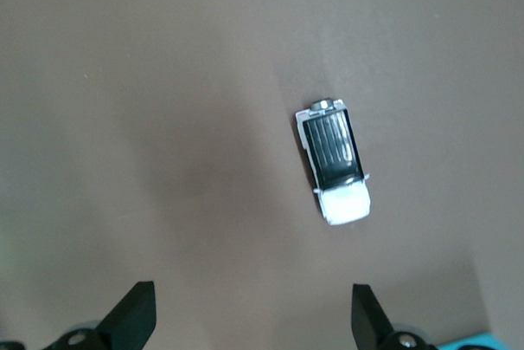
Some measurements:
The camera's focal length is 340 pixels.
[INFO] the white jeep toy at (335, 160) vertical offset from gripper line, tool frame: Up 4.9 centimetres.
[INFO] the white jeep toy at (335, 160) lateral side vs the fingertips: Right.
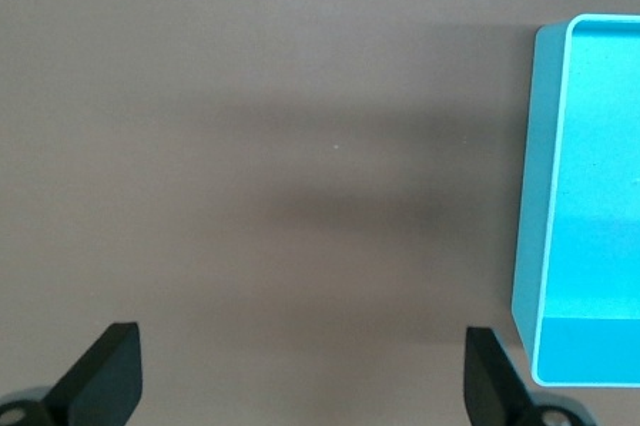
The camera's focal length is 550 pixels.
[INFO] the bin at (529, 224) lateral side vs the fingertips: Right.
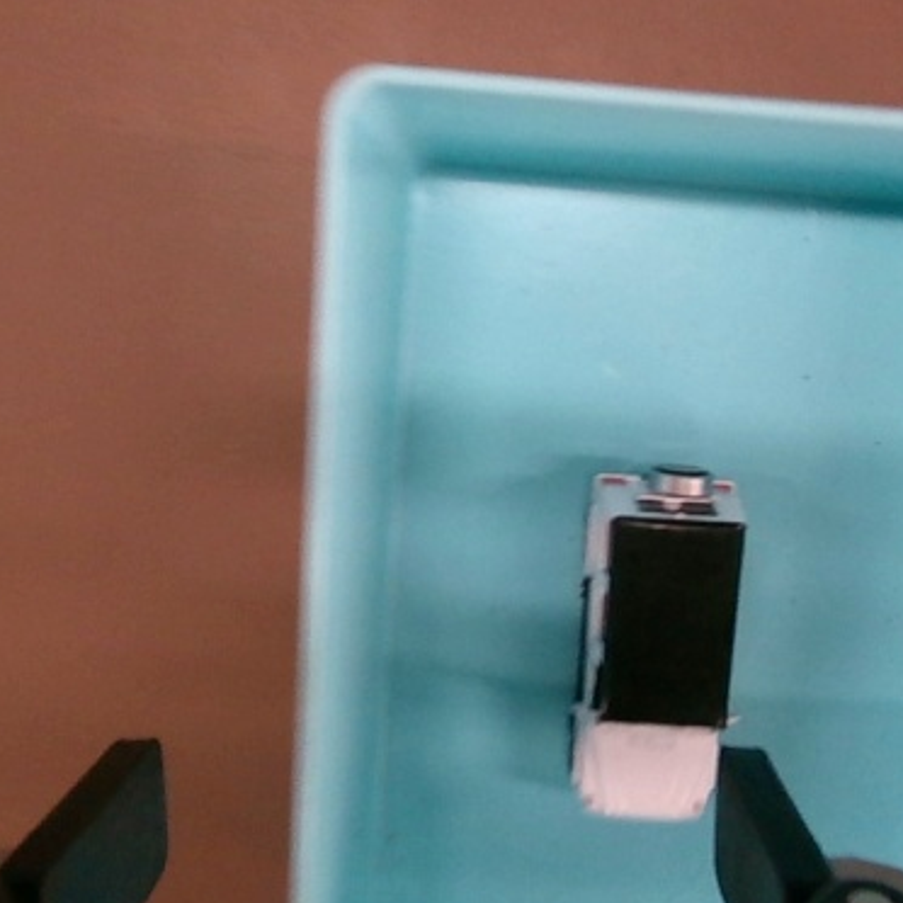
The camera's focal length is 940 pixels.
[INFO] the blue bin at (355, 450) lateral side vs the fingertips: Left.
